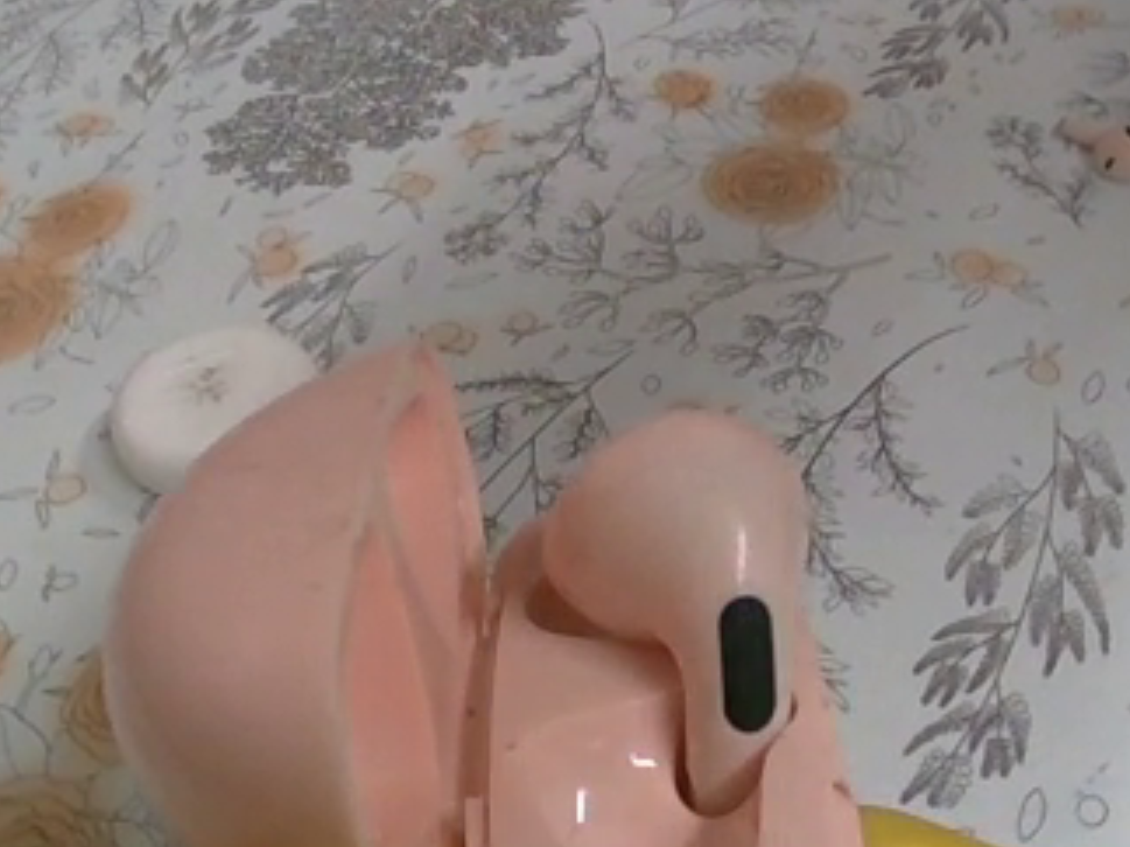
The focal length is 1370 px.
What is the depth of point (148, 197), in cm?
40.5
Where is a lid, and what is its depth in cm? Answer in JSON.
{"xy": [302, 589], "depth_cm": 6.4}
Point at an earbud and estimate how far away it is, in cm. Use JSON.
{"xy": [676, 537], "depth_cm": 7.7}
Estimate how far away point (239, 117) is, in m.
0.43
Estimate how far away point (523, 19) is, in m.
0.47
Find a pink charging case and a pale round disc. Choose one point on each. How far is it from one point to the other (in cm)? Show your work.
Pink charging case: pixel (379, 733), depth ≈ 6.5 cm
Pale round disc: pixel (201, 383), depth ≈ 31.7 cm
Gap in the image plane ≈ 9.2 cm
Depth gap = 31.7 - 6.5 = 25.2 cm
Distance = √(gap in the image plane² + depth gap²) = √(9.2² + 25.2²) = 26.8 cm
